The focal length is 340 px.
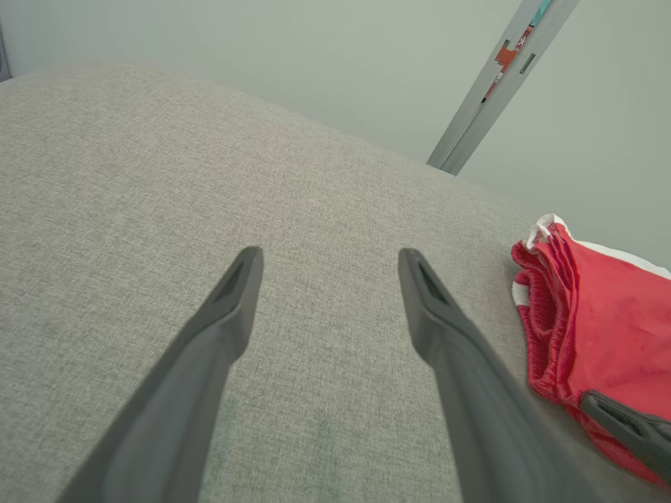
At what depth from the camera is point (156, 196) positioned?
0.220 metres

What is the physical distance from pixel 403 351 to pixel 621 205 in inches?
31.56

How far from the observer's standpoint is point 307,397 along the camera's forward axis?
169 millimetres

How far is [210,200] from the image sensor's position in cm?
23.3

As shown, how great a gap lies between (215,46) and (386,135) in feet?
1.263

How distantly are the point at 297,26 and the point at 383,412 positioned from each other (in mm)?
658

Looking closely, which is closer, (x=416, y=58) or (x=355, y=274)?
(x=355, y=274)

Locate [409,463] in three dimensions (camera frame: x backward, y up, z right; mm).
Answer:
(-166, -102, 36)

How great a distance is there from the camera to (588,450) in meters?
0.201

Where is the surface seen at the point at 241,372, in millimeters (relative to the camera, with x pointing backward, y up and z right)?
(-166, -59, -46)

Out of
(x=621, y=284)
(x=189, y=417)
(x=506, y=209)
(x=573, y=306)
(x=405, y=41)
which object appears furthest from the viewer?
(x=405, y=41)

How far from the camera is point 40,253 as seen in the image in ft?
0.553

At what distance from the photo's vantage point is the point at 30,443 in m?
0.123

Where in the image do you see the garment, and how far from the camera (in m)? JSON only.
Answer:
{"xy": [614, 314], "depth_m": 0.221}

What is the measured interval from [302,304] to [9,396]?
0.138 m

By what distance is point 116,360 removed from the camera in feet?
0.491

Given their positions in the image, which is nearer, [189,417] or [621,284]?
[189,417]

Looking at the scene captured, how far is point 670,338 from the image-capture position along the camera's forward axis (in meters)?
0.225
